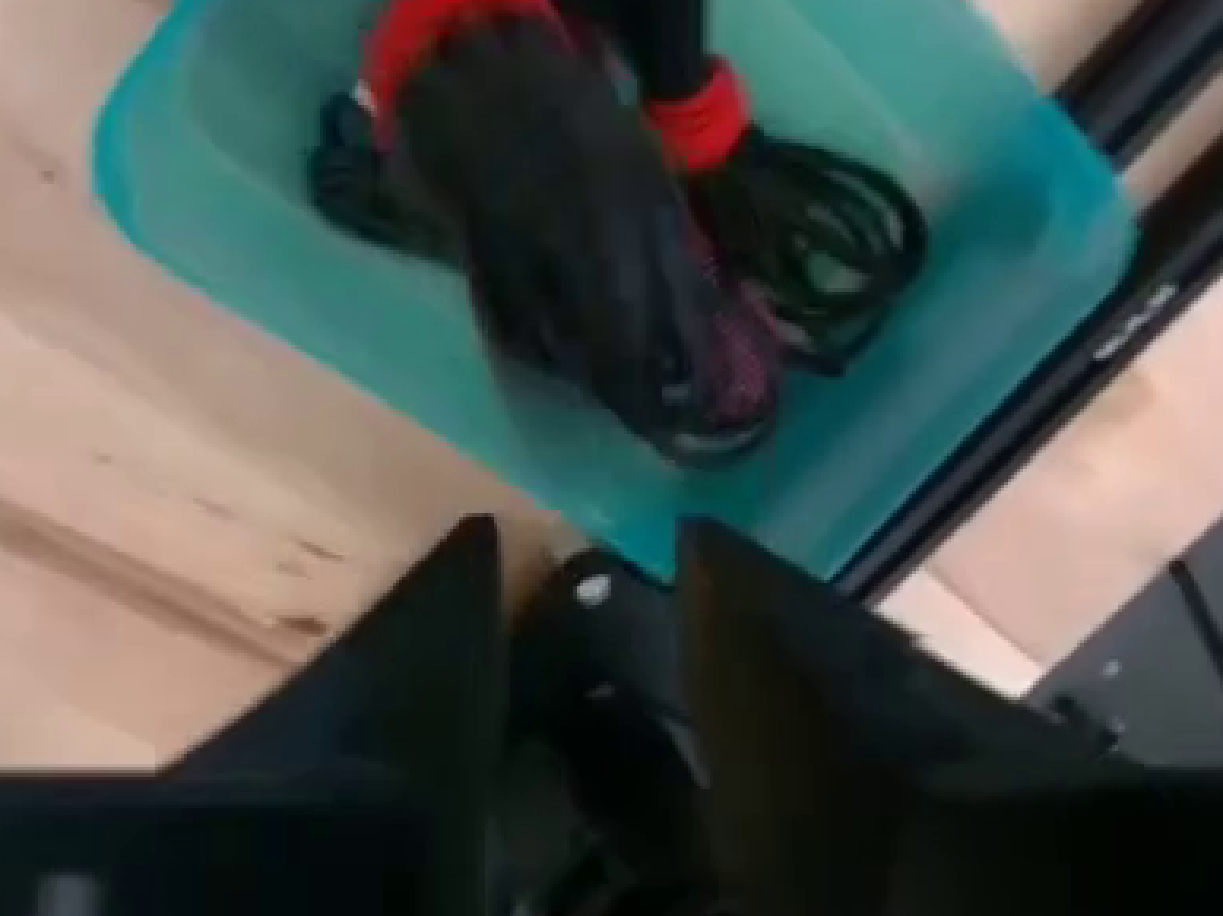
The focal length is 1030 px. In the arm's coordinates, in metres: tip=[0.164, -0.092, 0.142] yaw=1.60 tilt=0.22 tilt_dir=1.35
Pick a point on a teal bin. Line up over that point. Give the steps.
Teal bin: pixel (229, 153)
Going straight down, the gripper lands at: (415, 200)
Offset right in the image ~ -0.042 m
Offset up in the image ~ 0.013 m
Image right, in the arm's axes = (cos(yaw), sin(yaw)) = (cos(1.60), sin(1.60)) = (-0.029, 1.000)
Image up, in the arm's axes = (-sin(yaw), cos(yaw)) = (-1.000, -0.029)
Move = offset right * image right + offset up * image up = -0.042 * (-0.029, 1.000) + 0.013 * (-1.000, -0.029) = (-0.012, -0.042) m
New position = tip + move = (0.164, -0.092) + (-0.012, -0.042) = (0.152, -0.134) m
Length of the move = sqrt((-0.012)**2 + (-0.042)**2) = 0.044 m
Lined up before the move (within 0.02 m)? 0.044 >= 0.02, so no
